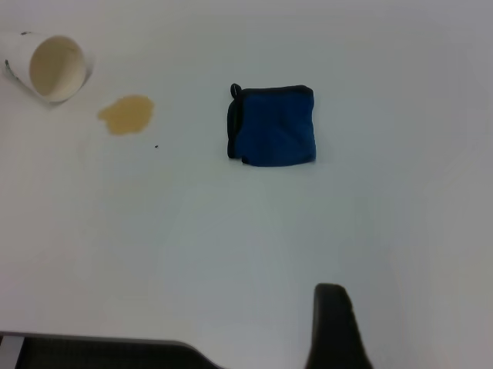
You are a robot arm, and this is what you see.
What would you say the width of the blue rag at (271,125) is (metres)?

approximately 0.11 m

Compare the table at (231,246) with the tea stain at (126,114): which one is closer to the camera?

the table

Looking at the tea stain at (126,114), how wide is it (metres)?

approximately 0.07 m

